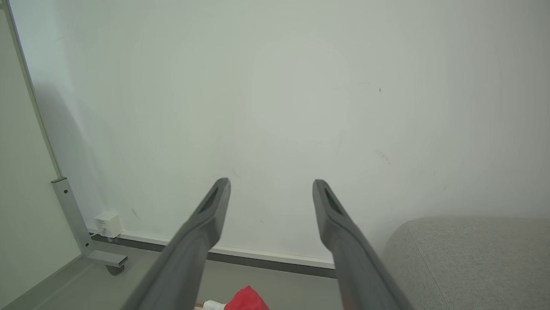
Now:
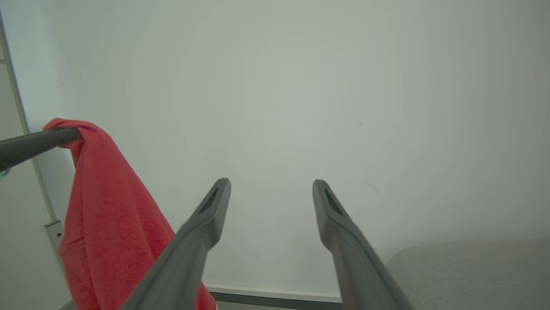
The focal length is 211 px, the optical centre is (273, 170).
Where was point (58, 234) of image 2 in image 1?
[65, 191]
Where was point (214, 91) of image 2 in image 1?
[225, 47]
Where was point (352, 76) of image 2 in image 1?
[376, 36]
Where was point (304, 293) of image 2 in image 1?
[306, 260]
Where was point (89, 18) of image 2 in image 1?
out of view
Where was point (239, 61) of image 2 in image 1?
[254, 14]
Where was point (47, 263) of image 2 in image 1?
[54, 219]
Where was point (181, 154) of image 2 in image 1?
[189, 115]
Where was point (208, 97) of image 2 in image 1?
[219, 53]
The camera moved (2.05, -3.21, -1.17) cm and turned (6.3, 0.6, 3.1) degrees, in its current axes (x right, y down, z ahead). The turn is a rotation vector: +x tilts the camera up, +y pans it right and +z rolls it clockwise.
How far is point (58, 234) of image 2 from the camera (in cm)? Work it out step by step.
In image 1: (65, 191)
Lens distortion: too large to triangulate
Depth by eye ≈ 68.9 cm
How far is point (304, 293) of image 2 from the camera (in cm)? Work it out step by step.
In image 1: (306, 260)
Lens distortion: small
Without the rotation = (306, 260) rotated by (-6.3, -0.6, -3.1) degrees = (311, 287)
Parallax in x = 311 − 304 = 7 px, too small to triangulate
Depth by eye ≈ 68.2 cm
